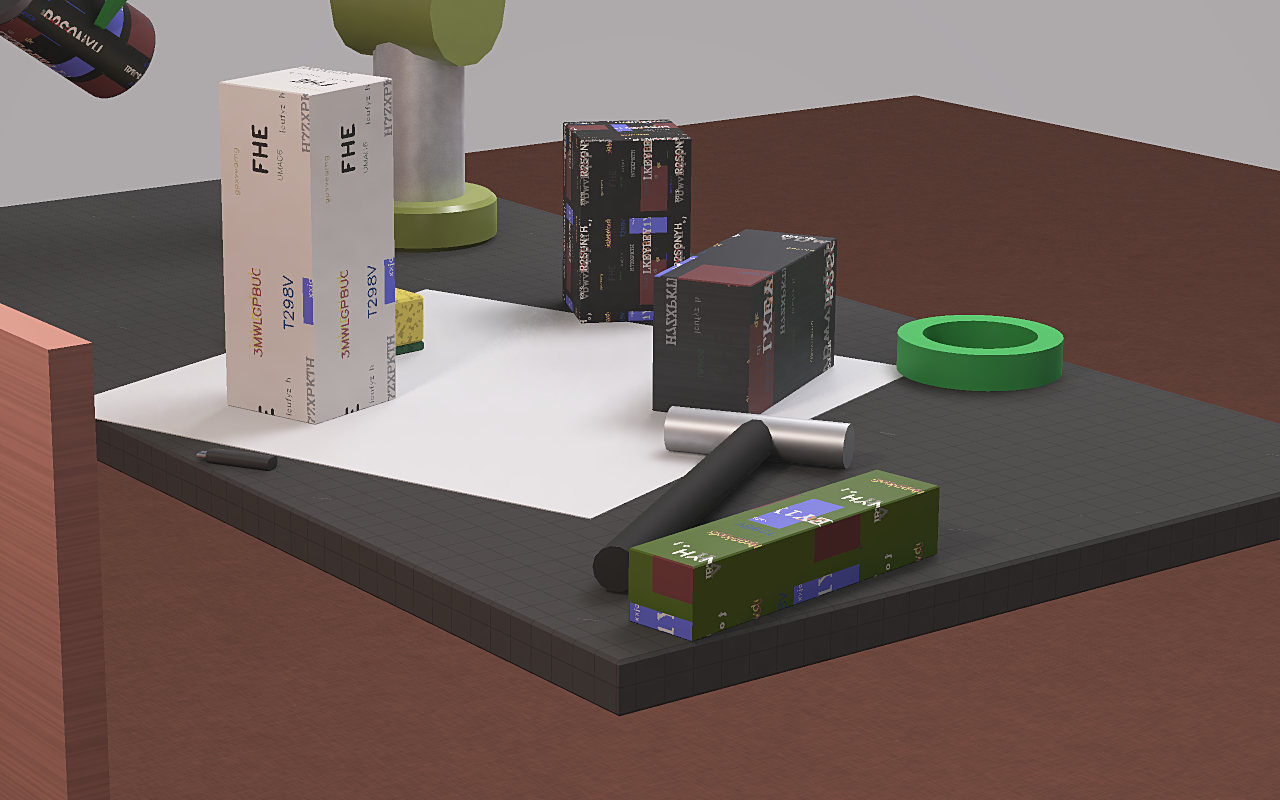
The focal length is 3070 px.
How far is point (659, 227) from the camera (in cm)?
213.3
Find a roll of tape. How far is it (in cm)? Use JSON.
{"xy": [979, 352], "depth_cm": 197.7}
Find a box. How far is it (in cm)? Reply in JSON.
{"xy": [781, 554], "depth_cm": 155.4}
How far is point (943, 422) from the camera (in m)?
1.906
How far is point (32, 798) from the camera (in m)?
1.331
